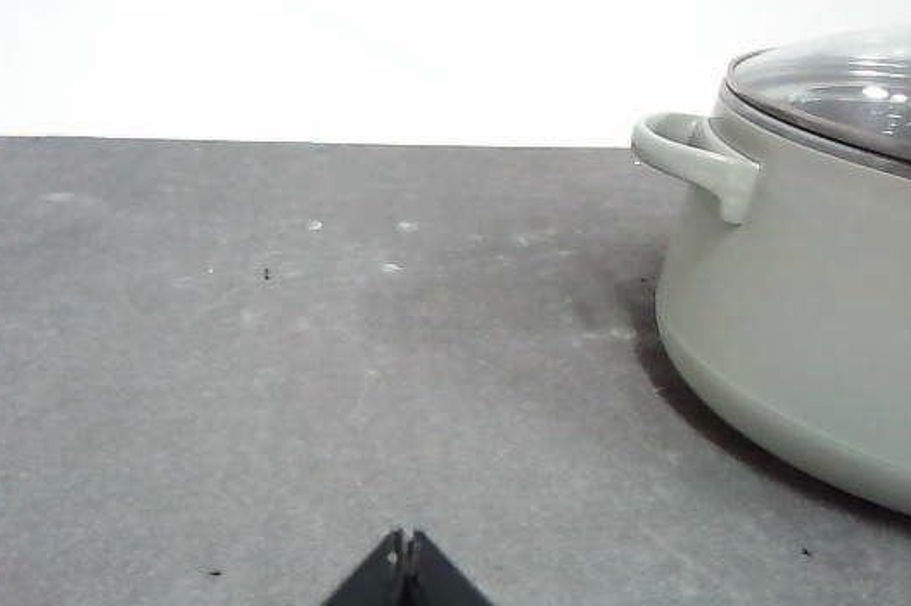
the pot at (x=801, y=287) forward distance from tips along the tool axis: 175 mm
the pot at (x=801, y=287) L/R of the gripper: right
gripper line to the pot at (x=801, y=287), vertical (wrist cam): 8 mm up
